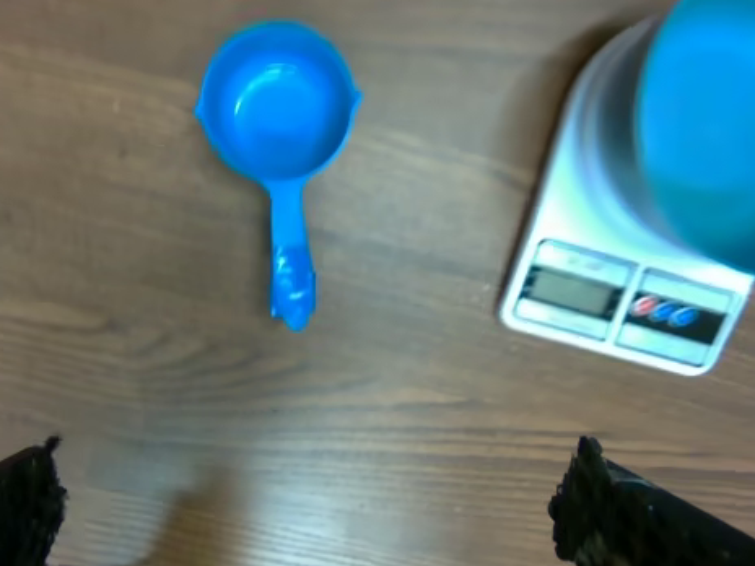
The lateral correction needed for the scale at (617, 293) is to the right.
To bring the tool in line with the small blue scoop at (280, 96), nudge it left.
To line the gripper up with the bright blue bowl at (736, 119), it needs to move twenty-six centimetres to the right.
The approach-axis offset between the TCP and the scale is twenty-four centimetres.
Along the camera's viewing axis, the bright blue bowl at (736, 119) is thirty-two centimetres out.
